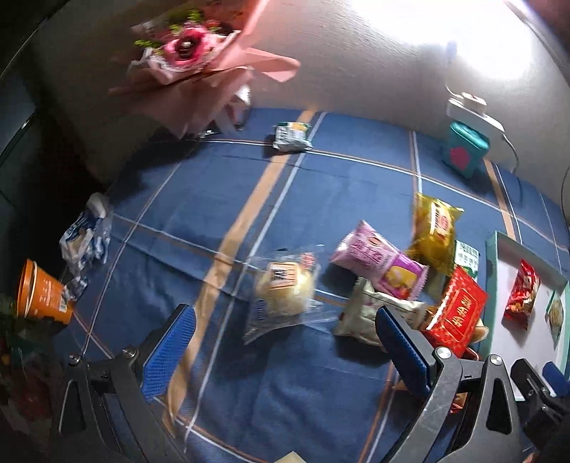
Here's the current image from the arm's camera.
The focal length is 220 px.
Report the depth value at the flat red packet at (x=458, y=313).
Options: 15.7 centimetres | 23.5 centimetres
15.7 centimetres
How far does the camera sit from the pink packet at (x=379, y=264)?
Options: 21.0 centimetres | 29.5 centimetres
21.0 centimetres
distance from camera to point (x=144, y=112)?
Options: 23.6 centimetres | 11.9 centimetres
23.6 centimetres
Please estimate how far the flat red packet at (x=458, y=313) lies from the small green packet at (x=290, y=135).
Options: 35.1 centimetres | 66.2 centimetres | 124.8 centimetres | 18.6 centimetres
35.1 centimetres
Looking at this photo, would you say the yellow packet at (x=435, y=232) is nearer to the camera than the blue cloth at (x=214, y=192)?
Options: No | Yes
Yes
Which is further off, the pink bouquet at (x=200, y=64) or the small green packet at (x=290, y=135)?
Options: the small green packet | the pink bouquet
the small green packet
